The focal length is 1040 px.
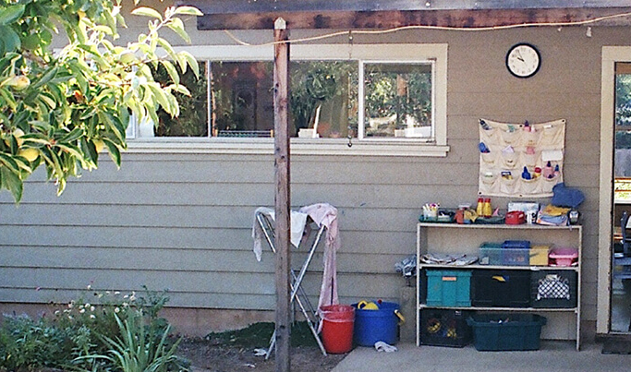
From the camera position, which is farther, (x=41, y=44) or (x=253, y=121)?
(x=253, y=121)

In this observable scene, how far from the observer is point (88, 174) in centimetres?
867

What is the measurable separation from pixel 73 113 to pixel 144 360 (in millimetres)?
3984

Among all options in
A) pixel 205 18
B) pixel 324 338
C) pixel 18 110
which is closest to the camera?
pixel 18 110

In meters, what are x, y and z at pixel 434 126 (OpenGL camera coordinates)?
(0.94, 0.47, -8.16)

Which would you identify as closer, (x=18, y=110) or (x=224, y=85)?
(x=18, y=110)

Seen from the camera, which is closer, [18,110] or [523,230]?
[18,110]

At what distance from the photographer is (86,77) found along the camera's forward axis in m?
2.87

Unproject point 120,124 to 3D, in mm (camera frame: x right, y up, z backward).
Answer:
(-537, 171, -2868)

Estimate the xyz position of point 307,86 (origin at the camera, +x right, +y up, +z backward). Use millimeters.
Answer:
(-67, 803, -8340)

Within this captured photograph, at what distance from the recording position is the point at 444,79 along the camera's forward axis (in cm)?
809

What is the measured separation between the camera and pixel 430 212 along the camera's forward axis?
803cm

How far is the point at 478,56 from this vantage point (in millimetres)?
8036

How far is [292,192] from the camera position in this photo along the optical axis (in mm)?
8378

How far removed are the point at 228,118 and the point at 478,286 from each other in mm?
2411

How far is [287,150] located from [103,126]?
392 cm

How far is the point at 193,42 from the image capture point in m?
8.46

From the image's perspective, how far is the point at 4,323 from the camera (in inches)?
306

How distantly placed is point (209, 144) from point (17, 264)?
2026 millimetres

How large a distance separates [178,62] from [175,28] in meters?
0.13

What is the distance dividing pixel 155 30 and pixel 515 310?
5.53 metres

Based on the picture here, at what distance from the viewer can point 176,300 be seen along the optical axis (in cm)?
867

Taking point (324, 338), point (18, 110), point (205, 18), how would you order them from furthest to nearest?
1. point (324, 338)
2. point (205, 18)
3. point (18, 110)
